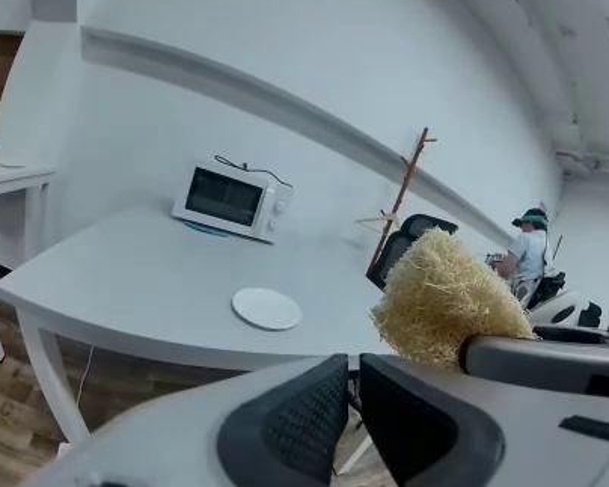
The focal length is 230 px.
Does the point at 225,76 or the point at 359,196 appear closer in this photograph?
the point at 225,76

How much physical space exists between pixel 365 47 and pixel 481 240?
2.231 metres

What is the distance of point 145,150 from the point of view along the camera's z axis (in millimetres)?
1131

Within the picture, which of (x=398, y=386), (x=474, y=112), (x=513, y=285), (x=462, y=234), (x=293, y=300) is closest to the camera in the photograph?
(x=398, y=386)

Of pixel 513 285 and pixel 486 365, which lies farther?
pixel 513 285

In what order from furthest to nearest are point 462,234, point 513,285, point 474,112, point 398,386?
point 462,234 > point 474,112 > point 513,285 > point 398,386

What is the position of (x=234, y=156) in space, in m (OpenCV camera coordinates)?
(-0.412, -0.498, 1.274)

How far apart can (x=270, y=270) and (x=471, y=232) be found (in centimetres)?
222.4

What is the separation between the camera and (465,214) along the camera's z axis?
6.131ft

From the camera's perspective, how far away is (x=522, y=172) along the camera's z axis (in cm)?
183.1

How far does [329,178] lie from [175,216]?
938mm

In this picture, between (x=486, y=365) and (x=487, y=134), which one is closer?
(x=486, y=365)

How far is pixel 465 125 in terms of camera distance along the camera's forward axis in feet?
4.755

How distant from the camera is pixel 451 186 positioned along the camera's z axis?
159.0 cm

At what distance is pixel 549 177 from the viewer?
206.4 centimetres

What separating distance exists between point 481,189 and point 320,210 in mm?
1583

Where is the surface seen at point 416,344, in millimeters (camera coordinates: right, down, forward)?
(55, 52, 99)

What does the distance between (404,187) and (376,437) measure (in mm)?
1534

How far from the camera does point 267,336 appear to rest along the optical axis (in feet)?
1.339

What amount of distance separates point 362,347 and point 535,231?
5.079 feet

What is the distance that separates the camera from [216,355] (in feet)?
1.136

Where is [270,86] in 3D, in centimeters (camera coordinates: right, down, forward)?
(-21.2, -84.7, 111.5)

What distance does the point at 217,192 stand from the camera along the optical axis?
0.861m
